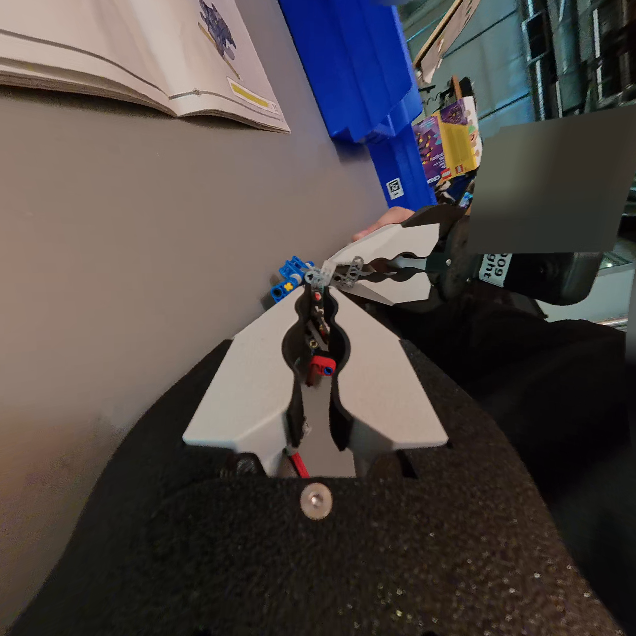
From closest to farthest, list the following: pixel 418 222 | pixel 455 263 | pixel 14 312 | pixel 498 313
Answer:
pixel 14 312 < pixel 418 222 < pixel 455 263 < pixel 498 313

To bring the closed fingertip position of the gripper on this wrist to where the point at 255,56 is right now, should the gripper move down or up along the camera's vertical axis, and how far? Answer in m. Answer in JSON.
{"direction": "up", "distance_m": 0.202}

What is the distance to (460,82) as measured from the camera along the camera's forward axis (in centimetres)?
207.8

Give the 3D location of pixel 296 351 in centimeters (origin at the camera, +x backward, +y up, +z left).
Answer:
(-10.3, -1.3, 0.8)

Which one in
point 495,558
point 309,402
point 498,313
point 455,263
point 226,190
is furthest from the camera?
point 498,313

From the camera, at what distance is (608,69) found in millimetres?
3502

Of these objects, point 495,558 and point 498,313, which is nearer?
point 495,558

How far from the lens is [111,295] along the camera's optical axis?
9.7cm

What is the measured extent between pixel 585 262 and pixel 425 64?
1045mm

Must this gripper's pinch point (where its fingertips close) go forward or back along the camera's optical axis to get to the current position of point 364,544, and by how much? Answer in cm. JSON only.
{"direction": "back", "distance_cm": 10.8}

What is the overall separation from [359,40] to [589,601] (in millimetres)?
404

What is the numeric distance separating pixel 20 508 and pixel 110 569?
0.053m

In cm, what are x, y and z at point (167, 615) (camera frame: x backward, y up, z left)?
(-3.8, -4.2, 2.1)

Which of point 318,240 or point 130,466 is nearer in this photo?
point 130,466

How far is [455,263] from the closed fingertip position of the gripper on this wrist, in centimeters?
14.9

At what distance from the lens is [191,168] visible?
0.140m

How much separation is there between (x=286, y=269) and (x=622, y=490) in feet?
0.941

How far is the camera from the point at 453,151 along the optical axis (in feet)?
1.893

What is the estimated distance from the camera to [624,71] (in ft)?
10.933

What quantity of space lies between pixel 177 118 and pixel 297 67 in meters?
0.235

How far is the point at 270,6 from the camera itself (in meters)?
0.270

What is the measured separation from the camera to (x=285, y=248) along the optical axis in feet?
0.645

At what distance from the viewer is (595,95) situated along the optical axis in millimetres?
3663

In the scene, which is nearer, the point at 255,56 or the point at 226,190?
the point at 226,190

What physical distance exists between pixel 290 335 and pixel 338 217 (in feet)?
0.771

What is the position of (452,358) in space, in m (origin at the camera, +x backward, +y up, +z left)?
(-0.383, -0.059, -0.193)

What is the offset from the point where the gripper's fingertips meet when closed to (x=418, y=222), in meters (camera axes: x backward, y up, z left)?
(-0.050, 0.058, -0.077)
